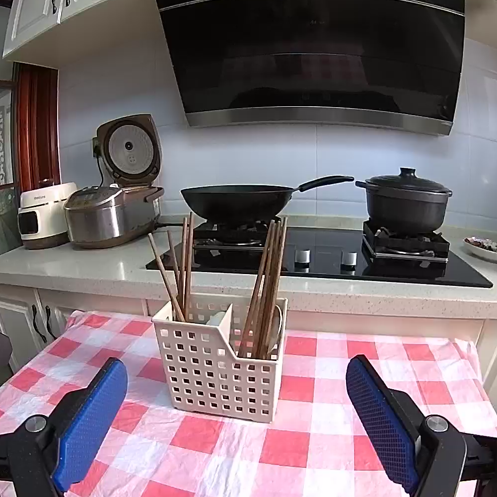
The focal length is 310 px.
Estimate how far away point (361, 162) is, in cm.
94.9
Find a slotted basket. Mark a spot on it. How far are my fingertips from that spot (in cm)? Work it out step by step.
Where the fingertips would meet: pixel (239, 365), depth ≈ 12.9 cm
Slotted basket: pixel (208, 379), depth ≈ 36.0 cm
Forward = object depth - fingertip depth = 36.0 - 12.9 = 23.1 cm
Right of the fingertips ≈ -3.5 cm
Down from the fingertips ≈ 8.3 cm
Distance = √(forward² + right² + down²) = √(23.1² + (-3.5)² + 8.3²) = 24.8 cm
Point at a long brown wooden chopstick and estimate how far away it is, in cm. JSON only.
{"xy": [175, 305], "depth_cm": 38.6}
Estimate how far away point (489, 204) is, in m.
0.860
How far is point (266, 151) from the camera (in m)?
1.016
